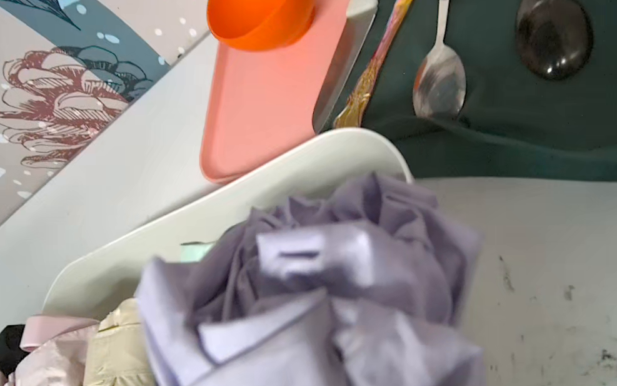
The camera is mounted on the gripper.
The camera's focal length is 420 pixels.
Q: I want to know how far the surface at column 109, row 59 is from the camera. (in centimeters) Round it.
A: 59cm
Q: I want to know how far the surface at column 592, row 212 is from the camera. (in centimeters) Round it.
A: 22cm
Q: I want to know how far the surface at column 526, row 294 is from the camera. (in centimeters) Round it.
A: 23cm
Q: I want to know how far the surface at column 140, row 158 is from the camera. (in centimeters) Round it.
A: 52cm
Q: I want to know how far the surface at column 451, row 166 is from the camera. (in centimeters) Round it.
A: 27cm
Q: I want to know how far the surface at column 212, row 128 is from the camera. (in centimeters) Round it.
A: 44cm
